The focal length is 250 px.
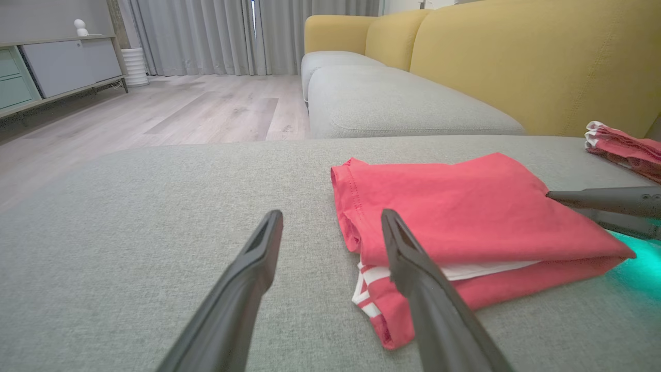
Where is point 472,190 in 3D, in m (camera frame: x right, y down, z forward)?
(0.121, -0.005, 0.213)

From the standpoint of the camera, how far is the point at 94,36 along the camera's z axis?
1.90m

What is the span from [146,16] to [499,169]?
411.0 centimetres

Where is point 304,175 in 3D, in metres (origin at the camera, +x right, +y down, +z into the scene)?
(-0.031, -0.026, 0.300)

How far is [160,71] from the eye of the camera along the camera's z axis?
3.17 metres

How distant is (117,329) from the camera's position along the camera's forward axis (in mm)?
150

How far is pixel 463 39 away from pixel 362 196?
1131 millimetres

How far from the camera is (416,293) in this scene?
0.07m

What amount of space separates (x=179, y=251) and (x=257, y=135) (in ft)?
4.47

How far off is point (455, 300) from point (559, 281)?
179mm

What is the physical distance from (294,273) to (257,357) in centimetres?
5.9

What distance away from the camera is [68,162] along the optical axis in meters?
1.13

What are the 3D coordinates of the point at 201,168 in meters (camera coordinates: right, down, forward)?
(-0.164, -0.036, 0.319)

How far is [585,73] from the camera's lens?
0.56 metres

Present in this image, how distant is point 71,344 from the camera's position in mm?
142

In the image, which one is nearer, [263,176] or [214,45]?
[263,176]

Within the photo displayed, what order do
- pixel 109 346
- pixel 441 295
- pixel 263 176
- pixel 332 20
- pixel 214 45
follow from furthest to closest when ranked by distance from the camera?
1. pixel 214 45
2. pixel 332 20
3. pixel 263 176
4. pixel 109 346
5. pixel 441 295

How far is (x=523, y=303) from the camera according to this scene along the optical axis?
17.0 cm

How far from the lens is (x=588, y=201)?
201 millimetres

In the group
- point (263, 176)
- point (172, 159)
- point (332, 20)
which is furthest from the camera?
point (332, 20)

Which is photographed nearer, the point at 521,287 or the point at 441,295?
the point at 441,295

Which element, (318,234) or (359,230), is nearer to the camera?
(359,230)

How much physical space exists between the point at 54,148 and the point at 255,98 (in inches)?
54.12
